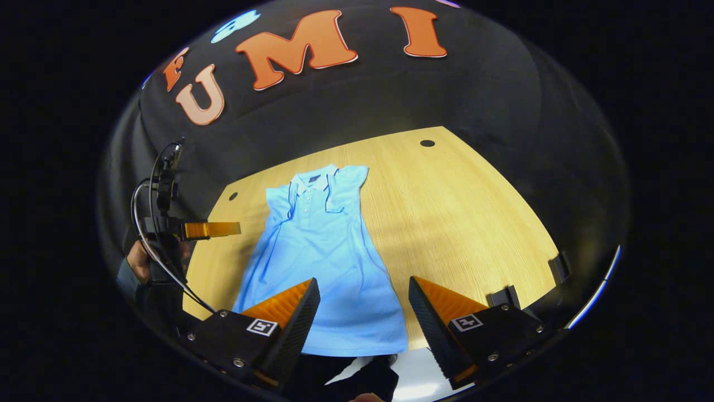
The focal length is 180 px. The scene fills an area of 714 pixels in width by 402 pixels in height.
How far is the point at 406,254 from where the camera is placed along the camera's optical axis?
12.36 inches

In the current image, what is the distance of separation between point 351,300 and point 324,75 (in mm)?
664

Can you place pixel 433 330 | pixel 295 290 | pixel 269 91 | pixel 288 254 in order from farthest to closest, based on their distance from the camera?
pixel 269 91
pixel 288 254
pixel 295 290
pixel 433 330

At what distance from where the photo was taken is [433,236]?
1.065 ft

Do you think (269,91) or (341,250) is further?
(269,91)

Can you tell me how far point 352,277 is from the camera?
30.1cm

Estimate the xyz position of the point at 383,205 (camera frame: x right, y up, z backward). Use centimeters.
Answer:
(5.9, -0.1, -41.5)

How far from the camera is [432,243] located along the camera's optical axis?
1.033 feet

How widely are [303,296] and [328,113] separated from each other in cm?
61.6

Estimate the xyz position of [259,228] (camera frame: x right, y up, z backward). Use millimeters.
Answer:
(-288, -75, -462)

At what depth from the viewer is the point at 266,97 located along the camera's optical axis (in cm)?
43.8

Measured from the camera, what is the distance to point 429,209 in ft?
1.226

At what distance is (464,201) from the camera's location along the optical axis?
1.187ft

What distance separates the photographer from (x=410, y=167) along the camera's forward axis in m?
0.492

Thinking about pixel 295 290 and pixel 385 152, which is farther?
pixel 385 152

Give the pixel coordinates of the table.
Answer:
(463, 206)

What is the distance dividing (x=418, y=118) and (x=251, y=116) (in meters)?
0.625

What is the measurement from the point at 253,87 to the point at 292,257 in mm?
613
